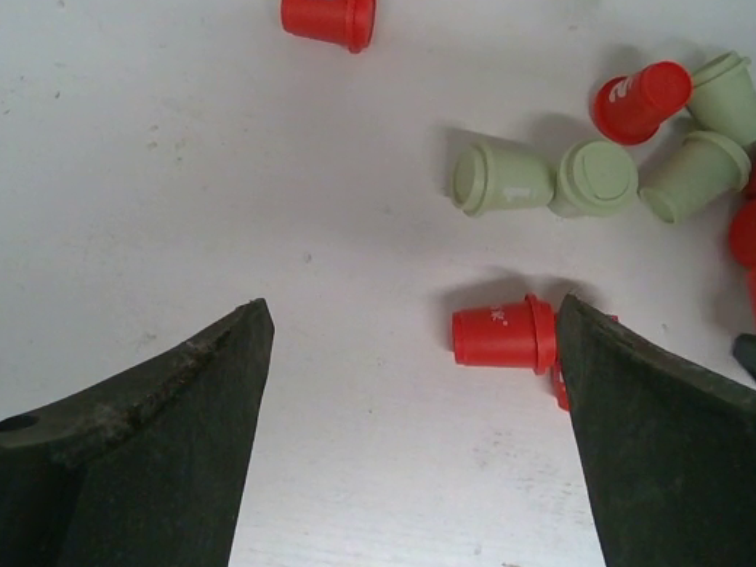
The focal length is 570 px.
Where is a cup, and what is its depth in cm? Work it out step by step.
Pixel: (710, 167)
Endpoints: (663, 220), (732, 141)
Size in the image = √((732 − 663)² + (220 − 141)²) = 105 px
Physical size ≈ 4.7 cm
Depth = focal length × physical size ÷ size in the image = 570 × 4.7 ÷ 105 = 25.5 cm
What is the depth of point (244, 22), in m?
0.296
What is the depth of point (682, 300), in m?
0.286
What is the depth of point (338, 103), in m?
0.292
